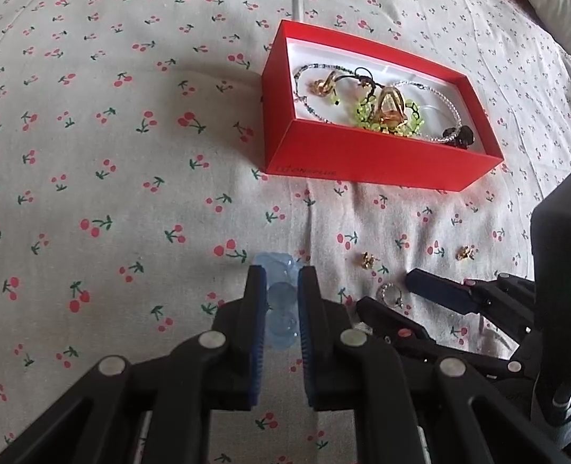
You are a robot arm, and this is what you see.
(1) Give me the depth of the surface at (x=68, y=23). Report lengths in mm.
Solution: 196
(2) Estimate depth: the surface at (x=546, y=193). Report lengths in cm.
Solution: 29.7
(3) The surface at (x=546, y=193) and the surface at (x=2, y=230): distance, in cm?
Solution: 51.0
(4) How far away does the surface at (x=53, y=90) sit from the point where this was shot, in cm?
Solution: 17.4
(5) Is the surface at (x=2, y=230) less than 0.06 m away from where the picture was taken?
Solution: no
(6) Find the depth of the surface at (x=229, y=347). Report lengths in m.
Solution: 0.079
